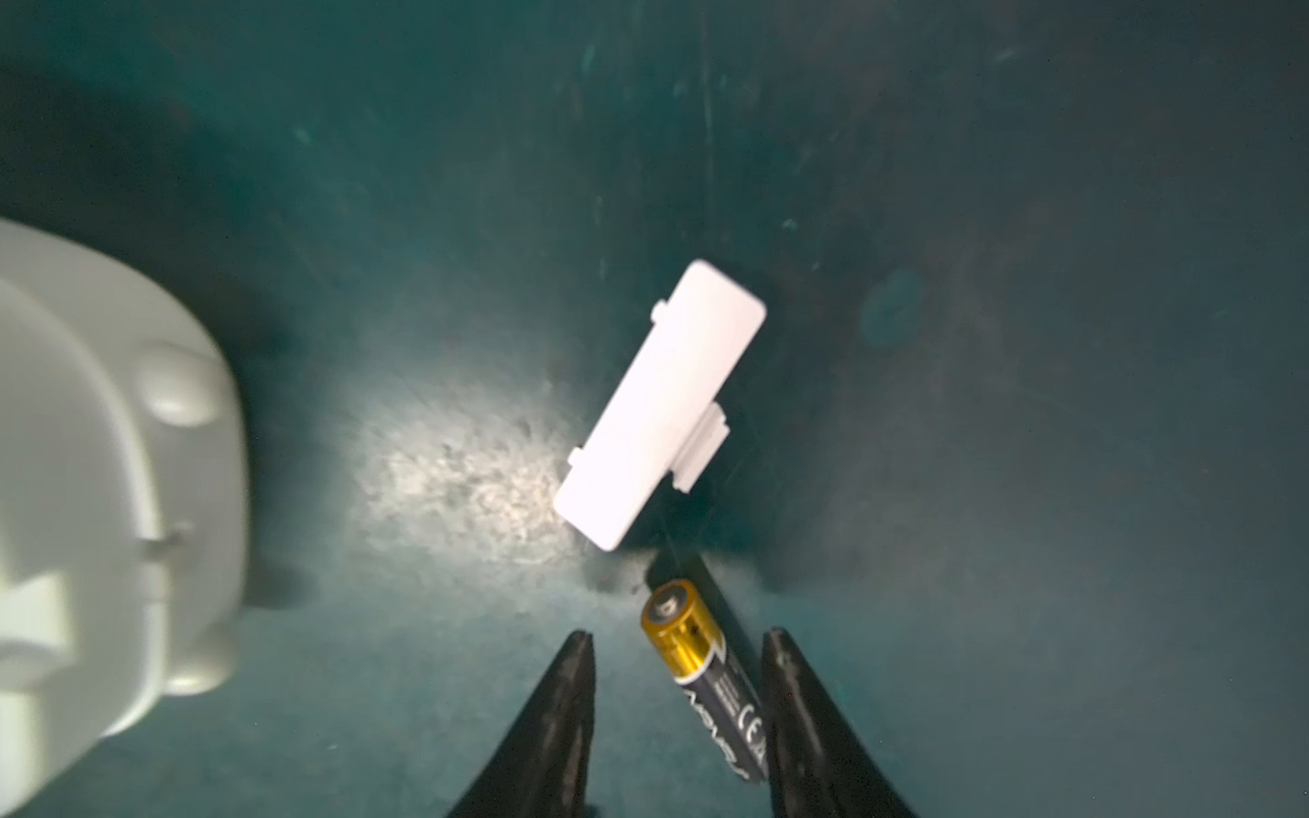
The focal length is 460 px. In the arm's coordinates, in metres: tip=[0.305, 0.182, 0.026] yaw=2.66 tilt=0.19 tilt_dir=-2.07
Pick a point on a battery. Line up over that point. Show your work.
Battery: pixel (679, 626)
Going straight down, the gripper lands at: (665, 650)
Gap right in the picture ≈ 0.003 m
Gap up in the picture ≈ 0.005 m
Picture right, in the arm's axes = (cos(yaw), sin(yaw)) = (cos(2.66), sin(2.66)) = (-0.886, 0.463)
Picture up, in the arm's axes = (-sin(yaw), cos(yaw)) = (-0.463, -0.886)
Move = gap right · picture right + gap up · picture up = 0.003 · (-0.886, 0.463) + 0.005 · (-0.463, -0.886) = (-0.005, -0.003) m
Goal = tip + move = (0.305, 0.182) + (-0.005, -0.003) = (0.300, 0.179) m
Length of the move = √((-0.005)² + (-0.003)²) = 0.006 m
Lined up before the move (within 0.02 m)? 0.006 < 0.02, so yes
